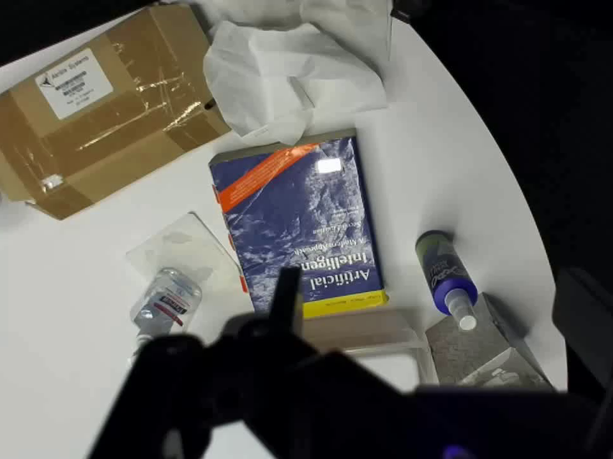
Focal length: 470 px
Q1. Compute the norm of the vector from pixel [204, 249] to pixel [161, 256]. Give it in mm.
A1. About 61 mm.

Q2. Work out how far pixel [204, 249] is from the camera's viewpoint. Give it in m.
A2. About 0.665 m.

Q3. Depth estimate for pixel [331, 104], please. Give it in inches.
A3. About 22.1 in.

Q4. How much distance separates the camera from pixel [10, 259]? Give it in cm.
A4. About 68.9 cm.

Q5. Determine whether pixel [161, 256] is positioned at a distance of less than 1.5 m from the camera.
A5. Yes.

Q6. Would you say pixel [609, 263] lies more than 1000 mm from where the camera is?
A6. Yes.

